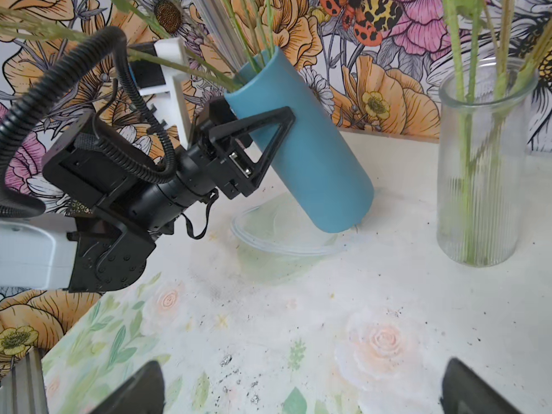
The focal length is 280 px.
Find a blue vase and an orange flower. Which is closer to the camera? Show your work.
Blue vase: pixel (320, 171), depth ≈ 32.2 cm
Orange flower: pixel (387, 104), depth ≈ 54.0 cm
Compare the depths: 32.2 < 54.0
Answer: blue vase
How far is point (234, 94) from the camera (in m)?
0.27
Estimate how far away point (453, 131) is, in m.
0.25
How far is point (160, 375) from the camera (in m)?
0.09
